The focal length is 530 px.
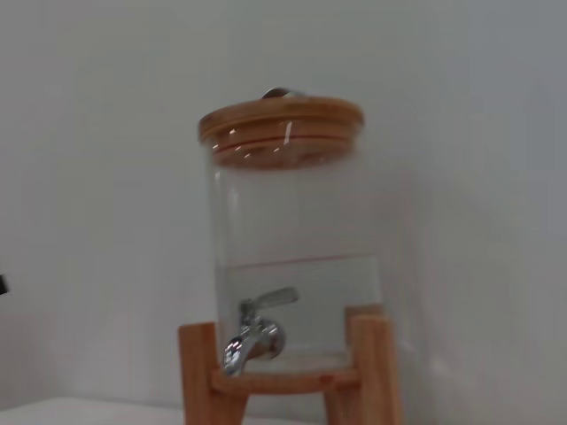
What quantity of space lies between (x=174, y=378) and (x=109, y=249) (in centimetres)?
22.7

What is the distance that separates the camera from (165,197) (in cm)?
76.9

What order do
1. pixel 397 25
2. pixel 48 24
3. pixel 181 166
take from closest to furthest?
pixel 397 25 → pixel 181 166 → pixel 48 24

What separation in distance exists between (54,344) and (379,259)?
0.62m

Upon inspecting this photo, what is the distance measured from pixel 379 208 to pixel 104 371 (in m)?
0.53

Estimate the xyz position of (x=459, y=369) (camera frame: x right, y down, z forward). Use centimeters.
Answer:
(17.3, 15.8, 55.1)

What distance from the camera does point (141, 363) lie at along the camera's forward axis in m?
0.80

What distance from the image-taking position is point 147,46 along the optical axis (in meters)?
0.79

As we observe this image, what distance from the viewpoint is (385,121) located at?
0.59 meters

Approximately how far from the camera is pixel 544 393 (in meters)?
0.51

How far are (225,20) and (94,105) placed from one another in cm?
28.3

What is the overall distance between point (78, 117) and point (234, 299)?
0.59 meters

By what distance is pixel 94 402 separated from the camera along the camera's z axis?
0.84 metres

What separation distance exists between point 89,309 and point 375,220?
1.696 ft

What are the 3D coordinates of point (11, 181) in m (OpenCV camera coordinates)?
(-0.512, -0.060, 0.995)

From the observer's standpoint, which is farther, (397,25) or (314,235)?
(397,25)

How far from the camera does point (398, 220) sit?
58.5cm

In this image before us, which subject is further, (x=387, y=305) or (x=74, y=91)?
(x=74, y=91)

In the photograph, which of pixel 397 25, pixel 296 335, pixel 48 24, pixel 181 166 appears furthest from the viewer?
pixel 48 24

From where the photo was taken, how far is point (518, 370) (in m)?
0.52

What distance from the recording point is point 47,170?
931 millimetres

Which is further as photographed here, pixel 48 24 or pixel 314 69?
pixel 48 24

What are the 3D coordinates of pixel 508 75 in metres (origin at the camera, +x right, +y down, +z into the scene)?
(0.213, -0.135, 0.527)
